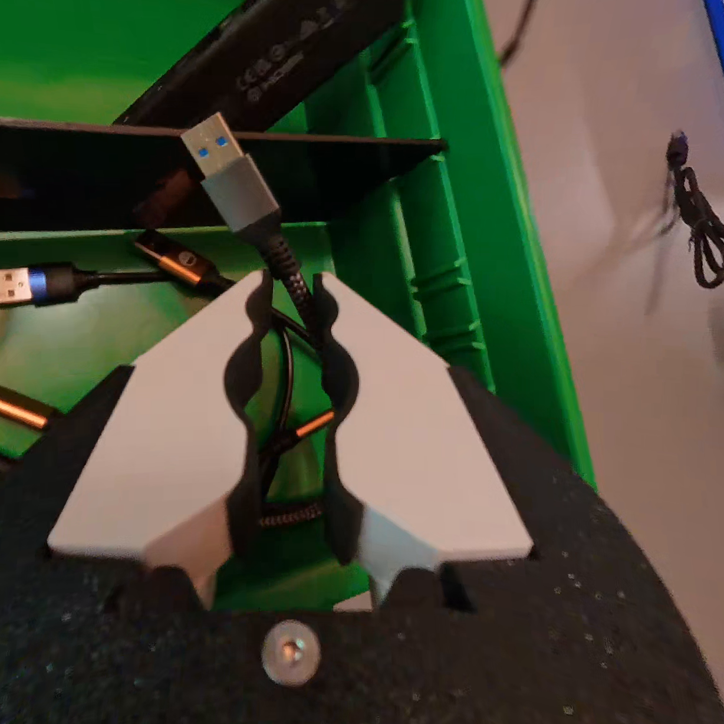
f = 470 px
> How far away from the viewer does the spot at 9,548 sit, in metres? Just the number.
0.059
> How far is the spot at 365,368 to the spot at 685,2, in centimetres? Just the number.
55.2
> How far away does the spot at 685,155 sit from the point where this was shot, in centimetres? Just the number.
39.0
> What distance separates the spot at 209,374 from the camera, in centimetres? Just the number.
9.2
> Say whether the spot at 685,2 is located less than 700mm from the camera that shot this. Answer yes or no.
Yes
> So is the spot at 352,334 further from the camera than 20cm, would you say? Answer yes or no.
No
